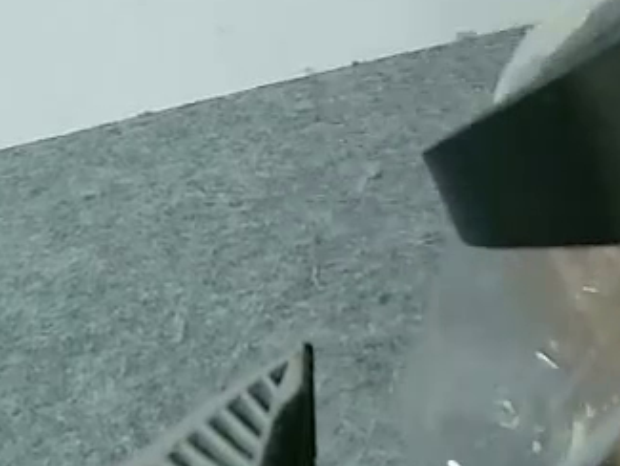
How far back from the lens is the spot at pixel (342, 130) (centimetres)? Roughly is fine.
about 42 cm
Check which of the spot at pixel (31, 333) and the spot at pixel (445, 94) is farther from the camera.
the spot at pixel (445, 94)
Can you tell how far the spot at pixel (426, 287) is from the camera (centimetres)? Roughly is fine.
about 33 cm
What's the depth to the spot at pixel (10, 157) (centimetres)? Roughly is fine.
about 46 cm
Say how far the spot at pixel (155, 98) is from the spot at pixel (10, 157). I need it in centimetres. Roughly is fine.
about 8 cm
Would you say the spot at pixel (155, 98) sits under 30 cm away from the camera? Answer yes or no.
no
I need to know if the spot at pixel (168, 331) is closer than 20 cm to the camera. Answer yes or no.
no
